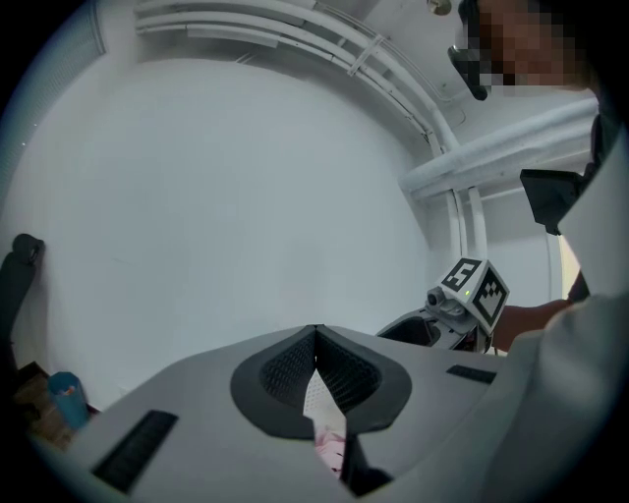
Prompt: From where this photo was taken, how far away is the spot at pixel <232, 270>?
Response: Roughly 52.2 centimeters

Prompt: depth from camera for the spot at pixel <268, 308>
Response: Roughly 56.5 centimeters

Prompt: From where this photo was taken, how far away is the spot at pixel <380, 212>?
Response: Roughly 89.8 centimeters

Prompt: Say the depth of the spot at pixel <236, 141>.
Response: Roughly 55.4 centimeters

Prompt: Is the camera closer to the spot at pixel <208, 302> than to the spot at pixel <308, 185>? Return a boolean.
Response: True

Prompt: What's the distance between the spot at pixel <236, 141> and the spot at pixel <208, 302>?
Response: Roughly 71.2 centimeters

